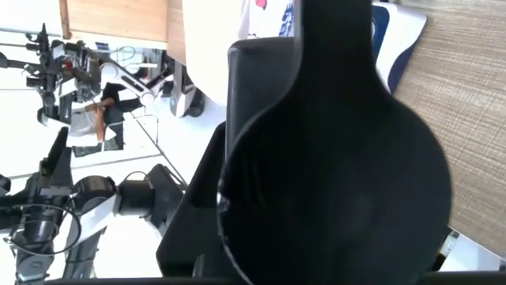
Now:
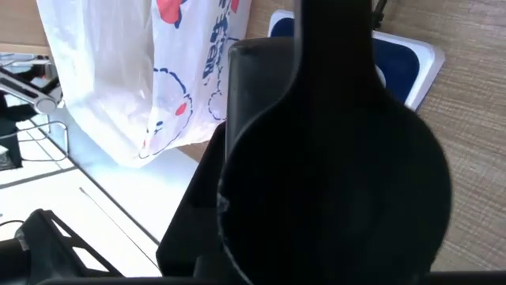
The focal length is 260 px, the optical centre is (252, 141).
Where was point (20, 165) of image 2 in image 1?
[122, 148]
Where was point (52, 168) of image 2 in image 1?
[143, 153]
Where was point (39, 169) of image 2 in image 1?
[135, 153]
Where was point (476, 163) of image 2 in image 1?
[443, 82]
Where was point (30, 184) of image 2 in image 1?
[127, 163]
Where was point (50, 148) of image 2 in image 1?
[143, 137]
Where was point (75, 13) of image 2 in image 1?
[203, 10]
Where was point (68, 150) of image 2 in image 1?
[156, 139]
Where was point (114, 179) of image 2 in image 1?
[190, 166]
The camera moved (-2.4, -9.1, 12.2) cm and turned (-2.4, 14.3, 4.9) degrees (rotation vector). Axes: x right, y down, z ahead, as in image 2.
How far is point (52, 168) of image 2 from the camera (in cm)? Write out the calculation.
Same point in image 1: (143, 153)
Lens distortion: small
With the camera's turn undone = (143, 153) rotated by (2.4, -14.3, -4.9) degrees = (57, 157)
Parallax in y = 157 - 168 = -11 px
Pixels from centre = 157 - 141 = 16 px
Depth = (focal length × move down - pixels from centre × move ahead) / parallax = (260 × (-9.1) - 16 × 12.2) / (-11) = (-2366 - 195.2) / (-11) = -2561.2 / (-11) = 232.8 cm
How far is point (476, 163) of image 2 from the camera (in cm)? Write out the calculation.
Same point in image 1: (443, 82)
Lens distortion: small
With the camera's turn undone = (443, 82) rotated by (2.4, -14.3, -4.9) degrees = (353, 67)
Parallax in x = 353 - 476 = -123 px
Pixels from centre = 353 - 252 = 101 px
Depth = (focal length × move right - pixels from centre × move ahead) / parallax = (260 × (-2.4) - 101 × 12.2) / (-123) = (-624 - 1232.2) / (-123) = -1856.2 / (-123) = 15.1 cm
